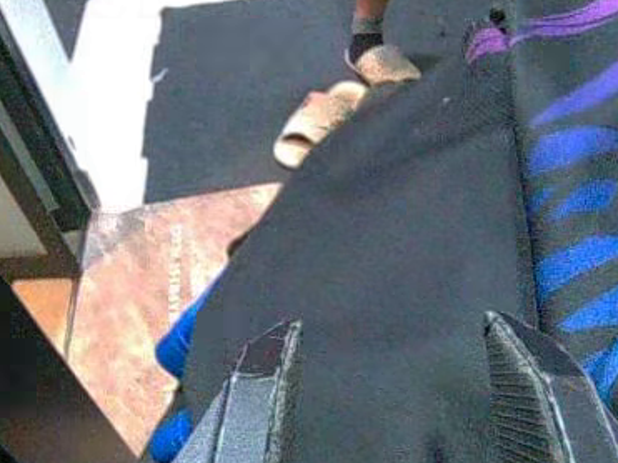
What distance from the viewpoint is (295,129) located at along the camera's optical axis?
3.999 feet

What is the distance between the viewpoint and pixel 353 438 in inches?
6.60

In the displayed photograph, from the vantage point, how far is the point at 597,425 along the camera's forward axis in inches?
3.11

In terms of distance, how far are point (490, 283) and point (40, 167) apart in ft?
3.430

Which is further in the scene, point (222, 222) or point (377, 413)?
point (222, 222)

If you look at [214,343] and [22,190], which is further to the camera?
[22,190]

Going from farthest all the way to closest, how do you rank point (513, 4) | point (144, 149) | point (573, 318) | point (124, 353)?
point (144, 149), point (124, 353), point (513, 4), point (573, 318)

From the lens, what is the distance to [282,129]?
1.308 meters

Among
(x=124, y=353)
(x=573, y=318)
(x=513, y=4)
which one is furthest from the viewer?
(x=124, y=353)

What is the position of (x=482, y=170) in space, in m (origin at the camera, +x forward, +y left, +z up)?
(0.207, -0.052, 0.018)

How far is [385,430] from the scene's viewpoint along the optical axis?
0.163 meters

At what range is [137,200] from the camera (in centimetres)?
123.2

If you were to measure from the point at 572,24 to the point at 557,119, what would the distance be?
0.054 metres

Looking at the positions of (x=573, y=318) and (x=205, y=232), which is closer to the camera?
(x=573, y=318)

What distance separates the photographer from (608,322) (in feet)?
0.477

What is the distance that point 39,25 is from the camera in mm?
1126

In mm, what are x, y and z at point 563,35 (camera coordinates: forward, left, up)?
(225, -83, 64)

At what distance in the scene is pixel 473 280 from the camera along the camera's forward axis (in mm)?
177

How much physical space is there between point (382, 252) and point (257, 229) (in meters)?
0.090

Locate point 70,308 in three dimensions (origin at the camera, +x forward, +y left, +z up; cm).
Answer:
(107.7, 37.6, -12.4)

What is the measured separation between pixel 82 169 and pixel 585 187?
1.129 m

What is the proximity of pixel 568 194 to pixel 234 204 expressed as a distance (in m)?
1.034

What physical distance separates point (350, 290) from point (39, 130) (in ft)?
3.190
